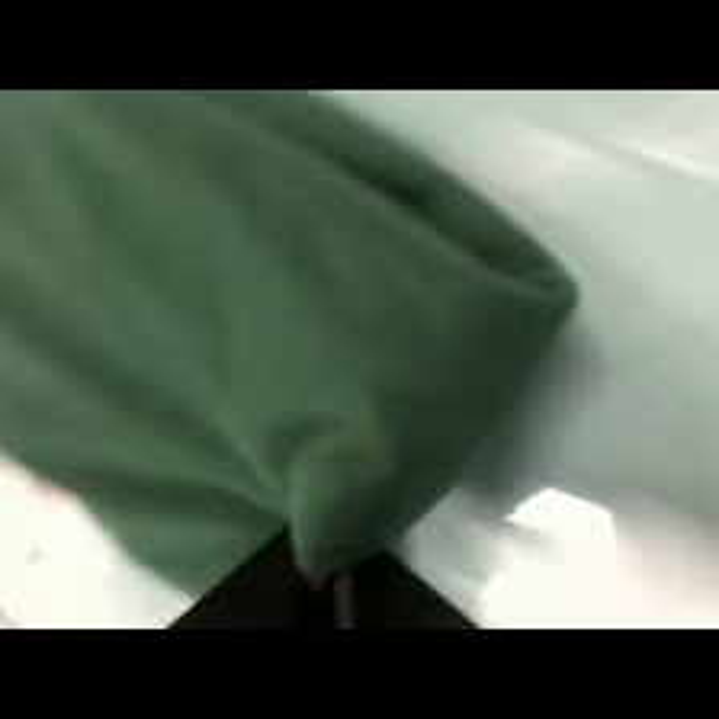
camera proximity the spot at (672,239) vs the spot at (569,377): The spot at (672,239).
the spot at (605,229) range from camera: 0.12 m.
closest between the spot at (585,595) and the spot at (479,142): The spot at (479,142).
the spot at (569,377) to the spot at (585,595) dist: 0.05 m.
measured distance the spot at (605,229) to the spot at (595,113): 0.02 m.
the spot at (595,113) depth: 0.11 m.
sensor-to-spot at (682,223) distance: 0.11 m.
